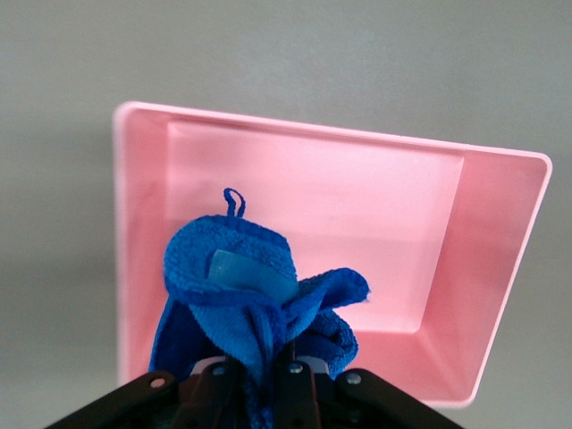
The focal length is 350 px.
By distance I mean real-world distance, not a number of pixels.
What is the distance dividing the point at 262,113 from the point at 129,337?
22.8 centimetres

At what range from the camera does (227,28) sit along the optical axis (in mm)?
301

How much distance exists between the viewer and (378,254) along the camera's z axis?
0.38 m

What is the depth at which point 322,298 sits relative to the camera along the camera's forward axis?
6.51 inches

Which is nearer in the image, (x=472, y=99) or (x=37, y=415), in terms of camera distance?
(x=472, y=99)

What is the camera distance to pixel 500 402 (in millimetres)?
456

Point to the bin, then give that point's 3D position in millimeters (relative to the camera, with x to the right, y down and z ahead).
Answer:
(420, 269), at (148, 60, 386)

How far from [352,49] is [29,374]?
19.17 inches

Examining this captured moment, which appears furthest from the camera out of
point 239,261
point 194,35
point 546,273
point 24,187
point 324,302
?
point 546,273

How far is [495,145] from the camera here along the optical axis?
0.35 meters

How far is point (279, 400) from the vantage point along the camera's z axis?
0.09 meters

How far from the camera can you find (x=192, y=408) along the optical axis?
91 millimetres

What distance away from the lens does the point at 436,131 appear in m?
0.34

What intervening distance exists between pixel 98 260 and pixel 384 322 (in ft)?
1.06

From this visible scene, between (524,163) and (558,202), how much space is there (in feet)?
0.48

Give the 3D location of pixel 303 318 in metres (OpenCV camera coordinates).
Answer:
(0.007, 0.045, 0.150)

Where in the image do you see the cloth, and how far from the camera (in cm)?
[251,286], 14.3 cm

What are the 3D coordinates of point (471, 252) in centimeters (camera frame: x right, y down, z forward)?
(17.9, 3.6, 33.5)

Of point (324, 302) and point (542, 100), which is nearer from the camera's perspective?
point (324, 302)
